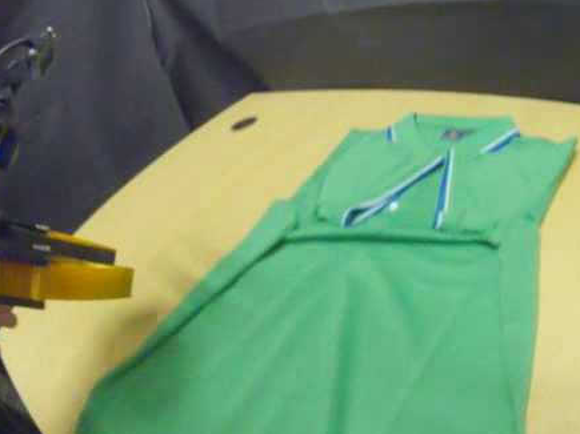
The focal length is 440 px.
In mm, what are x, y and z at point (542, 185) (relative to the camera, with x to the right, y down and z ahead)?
(249, -42, 378)

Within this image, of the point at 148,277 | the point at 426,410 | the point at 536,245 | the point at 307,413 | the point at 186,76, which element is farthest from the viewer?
the point at 186,76

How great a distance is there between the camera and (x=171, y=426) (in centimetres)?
31.8

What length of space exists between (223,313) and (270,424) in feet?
0.460

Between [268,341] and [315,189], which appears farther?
[315,189]

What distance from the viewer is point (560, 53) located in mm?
484

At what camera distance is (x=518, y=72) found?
55.4 cm

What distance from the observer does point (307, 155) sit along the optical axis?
2.017 feet

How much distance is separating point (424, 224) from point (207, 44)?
0.816 m

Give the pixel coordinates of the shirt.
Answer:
(364, 341)

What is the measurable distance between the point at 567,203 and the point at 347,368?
0.278 metres

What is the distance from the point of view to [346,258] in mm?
399

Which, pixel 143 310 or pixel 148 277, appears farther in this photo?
pixel 148 277

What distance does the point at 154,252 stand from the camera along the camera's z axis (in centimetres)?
55.7

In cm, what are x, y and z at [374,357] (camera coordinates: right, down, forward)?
(5.7, 11.7, 29.8)

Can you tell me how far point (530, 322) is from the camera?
0.262 meters

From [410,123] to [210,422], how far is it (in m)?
0.489

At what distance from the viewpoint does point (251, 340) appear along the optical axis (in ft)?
1.184
